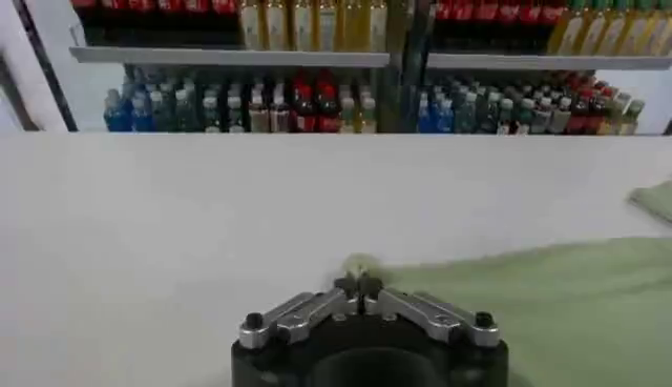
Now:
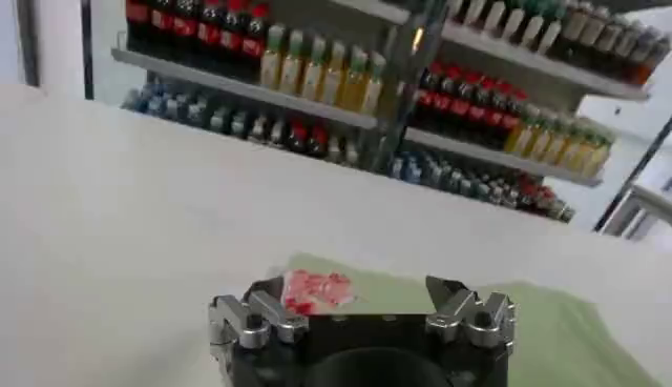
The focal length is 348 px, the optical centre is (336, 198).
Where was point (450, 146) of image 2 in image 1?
[482, 63]
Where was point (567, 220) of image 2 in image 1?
[636, 115]
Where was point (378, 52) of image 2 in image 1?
out of view
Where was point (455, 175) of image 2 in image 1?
[492, 96]
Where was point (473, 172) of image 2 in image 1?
[512, 88]
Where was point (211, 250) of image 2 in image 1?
[208, 361]
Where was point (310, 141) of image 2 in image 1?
[318, 97]
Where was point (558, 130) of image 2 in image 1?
[615, 8]
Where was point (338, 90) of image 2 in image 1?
[337, 30]
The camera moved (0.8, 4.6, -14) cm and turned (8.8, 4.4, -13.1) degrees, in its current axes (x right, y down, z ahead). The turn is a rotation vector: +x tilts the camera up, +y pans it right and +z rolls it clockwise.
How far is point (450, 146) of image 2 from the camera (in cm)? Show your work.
In image 1: (482, 63)
Lens distortion: small
Without the rotation = (482, 63) rotated by (-8.8, -4.4, 13.1) degrees = (466, 155)
Parallax in x = 466 − 450 = 16 px
Pixels from centre = 466 − 336 = 130 px
Depth = (focal length × move right − pixels from centre × move ahead) ÷ parallax = (348 × 0.8 − 130 × (-14)) ÷ 16 = (278.4 − (-1820)) ÷ 16 = 2098.4 ÷ 16 = 131.2 cm
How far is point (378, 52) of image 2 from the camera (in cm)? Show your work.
In image 1: out of view, so can't triangulate
Estimated depth ≈ 143.0 cm
